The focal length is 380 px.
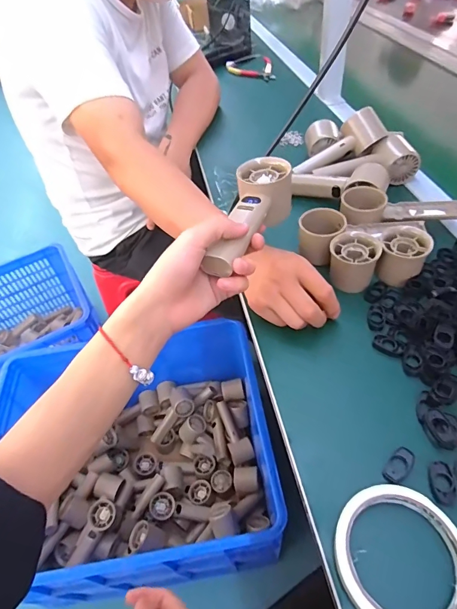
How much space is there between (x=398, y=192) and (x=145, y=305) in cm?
46.9

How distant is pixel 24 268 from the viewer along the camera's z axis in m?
1.213

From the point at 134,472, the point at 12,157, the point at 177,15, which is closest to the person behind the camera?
the point at 177,15

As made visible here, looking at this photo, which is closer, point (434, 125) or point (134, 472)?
point (134, 472)

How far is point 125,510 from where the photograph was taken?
2.827ft

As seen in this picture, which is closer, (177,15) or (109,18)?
(109,18)

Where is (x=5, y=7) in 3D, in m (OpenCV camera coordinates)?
(-0.332, -0.442, 0.563)

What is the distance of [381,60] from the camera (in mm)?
2155

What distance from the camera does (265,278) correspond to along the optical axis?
1.369ft

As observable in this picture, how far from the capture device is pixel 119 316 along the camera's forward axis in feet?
1.033

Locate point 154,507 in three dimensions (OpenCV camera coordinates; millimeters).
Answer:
(-169, 464, 864)

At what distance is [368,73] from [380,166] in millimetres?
2118

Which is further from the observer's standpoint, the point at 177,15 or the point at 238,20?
the point at 238,20

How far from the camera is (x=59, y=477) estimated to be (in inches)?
12.37

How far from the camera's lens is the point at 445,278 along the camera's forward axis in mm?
444

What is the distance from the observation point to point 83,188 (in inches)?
29.46

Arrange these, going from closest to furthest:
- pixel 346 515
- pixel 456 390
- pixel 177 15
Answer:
pixel 346 515
pixel 456 390
pixel 177 15

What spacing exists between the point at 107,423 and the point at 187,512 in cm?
65.7

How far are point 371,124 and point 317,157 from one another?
9.4 centimetres

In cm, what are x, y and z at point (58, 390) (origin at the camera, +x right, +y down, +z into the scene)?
(-14.3, 7.3, 32.0)

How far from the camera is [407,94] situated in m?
2.162

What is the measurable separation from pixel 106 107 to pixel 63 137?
0.752 feet

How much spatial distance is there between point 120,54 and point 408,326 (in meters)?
0.603
